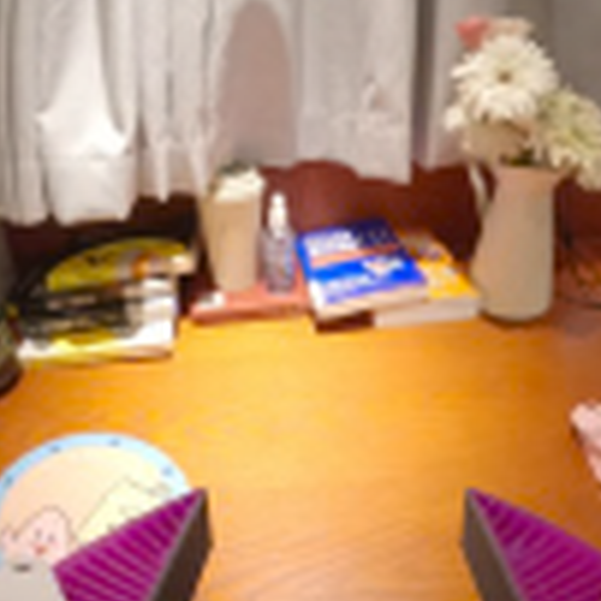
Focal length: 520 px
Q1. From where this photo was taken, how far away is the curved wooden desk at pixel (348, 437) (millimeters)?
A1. 509 mm

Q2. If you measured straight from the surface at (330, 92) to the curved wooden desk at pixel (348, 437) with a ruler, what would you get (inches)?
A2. 18.3 in

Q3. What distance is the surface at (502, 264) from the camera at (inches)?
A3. 25.6 in

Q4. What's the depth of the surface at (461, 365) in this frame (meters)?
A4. 0.597 m

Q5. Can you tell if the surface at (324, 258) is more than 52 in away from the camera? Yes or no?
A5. no

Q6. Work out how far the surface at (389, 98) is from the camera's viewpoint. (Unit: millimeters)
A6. 573 mm

